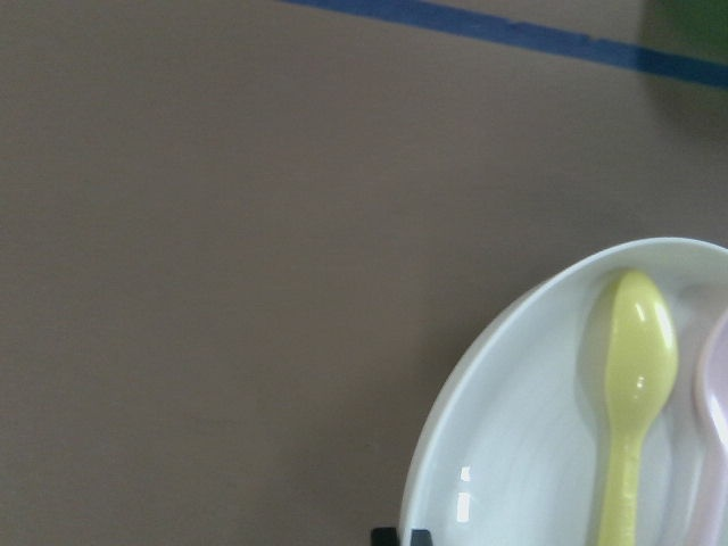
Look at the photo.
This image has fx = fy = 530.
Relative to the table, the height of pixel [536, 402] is 2.7 cm.
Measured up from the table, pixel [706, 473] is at 2.6 cm.
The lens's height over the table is 19.2 cm.
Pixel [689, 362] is 2.5 cm above the table.
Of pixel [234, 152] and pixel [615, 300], pixel [234, 152] is lower.
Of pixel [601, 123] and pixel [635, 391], pixel [601, 123] is lower.
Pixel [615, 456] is 2.6 cm above the table.
